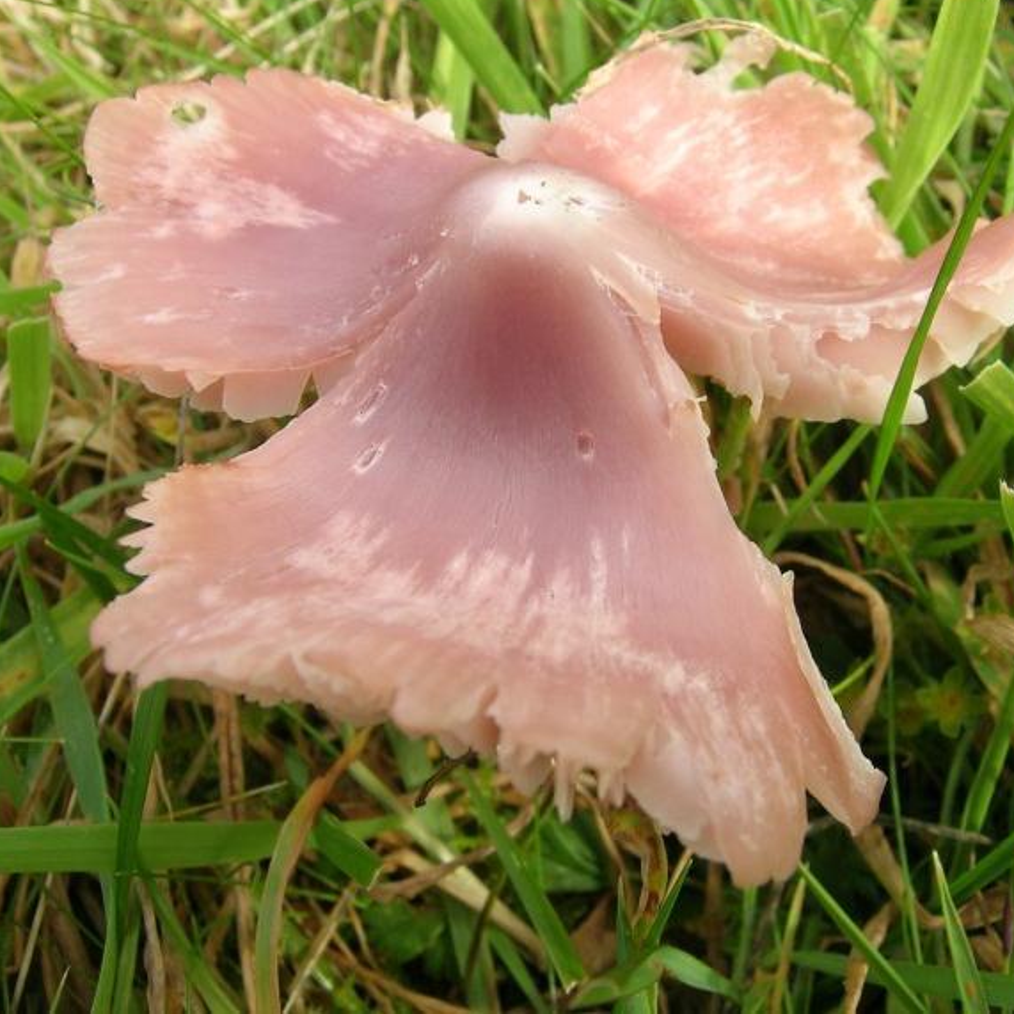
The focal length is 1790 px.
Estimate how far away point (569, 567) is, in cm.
9.7
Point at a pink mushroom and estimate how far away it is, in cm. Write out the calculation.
Position in the image: (514, 414)
Edge pixels: (59, 237), (876, 776)
Apparent size = sqrt((876 - 59)**2 + (776 - 237)**2) = 979 px
Physical size ~ 5.8 cm
Distance from the camera = focal length * physical size / apparent size = 1790 * 5.8 / 979 = 10.6 cm
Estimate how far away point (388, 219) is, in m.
0.12
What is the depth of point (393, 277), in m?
0.11
